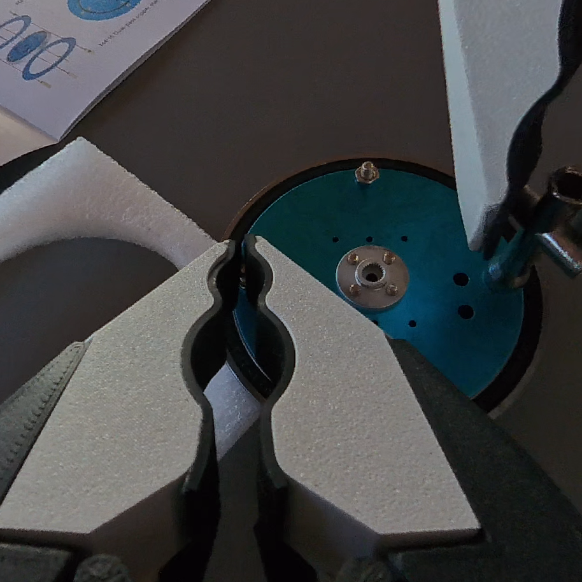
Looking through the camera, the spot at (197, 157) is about 20.5 cm away.
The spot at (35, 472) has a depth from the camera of 6.9 cm.
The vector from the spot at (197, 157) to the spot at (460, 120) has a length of 12.4 cm.
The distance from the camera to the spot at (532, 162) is 11.2 cm.
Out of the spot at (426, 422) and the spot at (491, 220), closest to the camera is the spot at (426, 422).
